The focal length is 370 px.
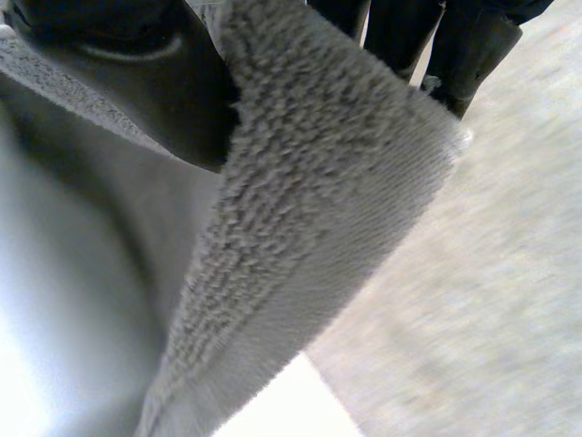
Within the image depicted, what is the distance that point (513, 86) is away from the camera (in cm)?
54.4

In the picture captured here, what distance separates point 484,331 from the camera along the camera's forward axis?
0.535m

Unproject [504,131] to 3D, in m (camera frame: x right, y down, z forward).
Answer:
(0.315, -0.129, 0.544)

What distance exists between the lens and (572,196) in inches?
19.94

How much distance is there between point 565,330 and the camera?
498 mm

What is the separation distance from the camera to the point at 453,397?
544 millimetres

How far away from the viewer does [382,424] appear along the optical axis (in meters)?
0.578

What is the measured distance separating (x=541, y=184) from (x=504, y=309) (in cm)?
18.4

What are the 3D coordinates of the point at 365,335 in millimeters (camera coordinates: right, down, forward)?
(120, 188, 599)

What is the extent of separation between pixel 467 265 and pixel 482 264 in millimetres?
20

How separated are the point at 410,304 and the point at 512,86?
0.358 m

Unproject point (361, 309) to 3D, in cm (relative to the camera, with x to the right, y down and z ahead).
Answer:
(11.5, 14.8, 60.5)

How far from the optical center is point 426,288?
570 mm

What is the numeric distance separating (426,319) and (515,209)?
206 mm

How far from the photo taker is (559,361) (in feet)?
1.635

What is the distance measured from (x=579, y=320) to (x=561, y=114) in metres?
0.284

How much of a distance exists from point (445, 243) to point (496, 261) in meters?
0.072

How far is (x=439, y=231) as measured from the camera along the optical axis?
56.9 cm
